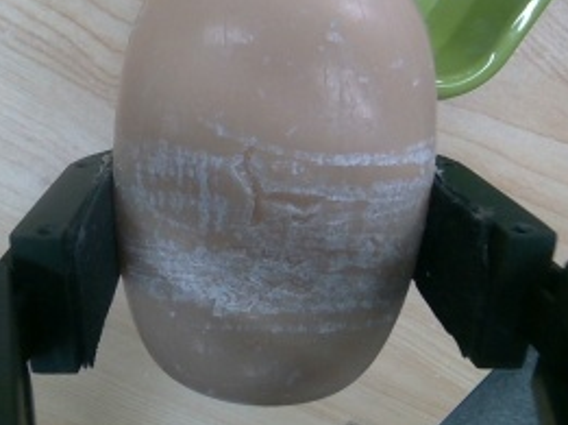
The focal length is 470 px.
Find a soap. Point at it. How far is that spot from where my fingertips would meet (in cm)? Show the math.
Where the fingertips would meet: pixel (271, 197), depth ~ 11.2 cm
Soap: pixel (275, 171), depth ~ 6.8 cm
Forward = object depth - fingertip depth = 6.8 - 11.2 = -4.4 cm
Right of the fingertips ~ -0.3 cm
Down from the fingertips ~ -0.6 cm
Straight-line distance = sqrt(forward**2 + right**2 + down**2) = sqrt((-4.4)**2 + (-0.3)**2 + (-0.6)**2) = 4.5 cm
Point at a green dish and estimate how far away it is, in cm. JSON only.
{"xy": [471, 7], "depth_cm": 14.9}
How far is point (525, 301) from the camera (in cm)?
7.1
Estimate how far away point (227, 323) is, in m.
0.079
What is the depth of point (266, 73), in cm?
6.6
